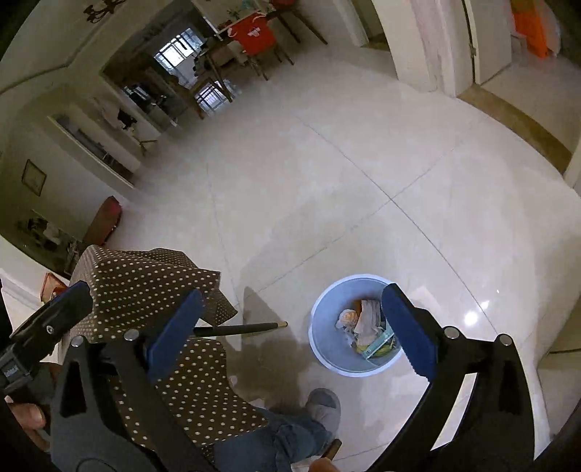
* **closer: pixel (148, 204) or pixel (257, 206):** Pixel (257, 206)
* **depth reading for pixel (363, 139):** 1.057 m
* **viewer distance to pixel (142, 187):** 2.521 m
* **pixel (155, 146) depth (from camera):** 3.278 m
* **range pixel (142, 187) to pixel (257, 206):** 2.300 m
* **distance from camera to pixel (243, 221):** 1.177 m
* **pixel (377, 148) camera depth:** 0.991 m
